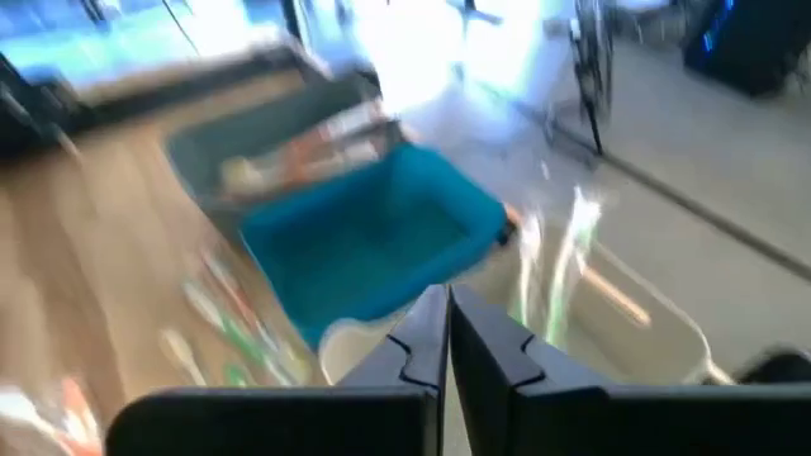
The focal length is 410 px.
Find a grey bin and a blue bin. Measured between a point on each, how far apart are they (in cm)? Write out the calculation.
Grey bin: at (251, 131), depth ≈ 43.2 cm
Blue bin: at (384, 229), depth ≈ 39.9 cm
Offset in the image plane ≈ 17.7 cm
Depth offset = 43.2 - 39.9 = 3.3 cm
Total distance = √(offset in the image plane² + depth offset²) = √(17.7² + 3.3²) = 18.0 cm
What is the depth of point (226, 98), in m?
0.574
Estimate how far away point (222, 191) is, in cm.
41.1
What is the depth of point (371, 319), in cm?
26.7
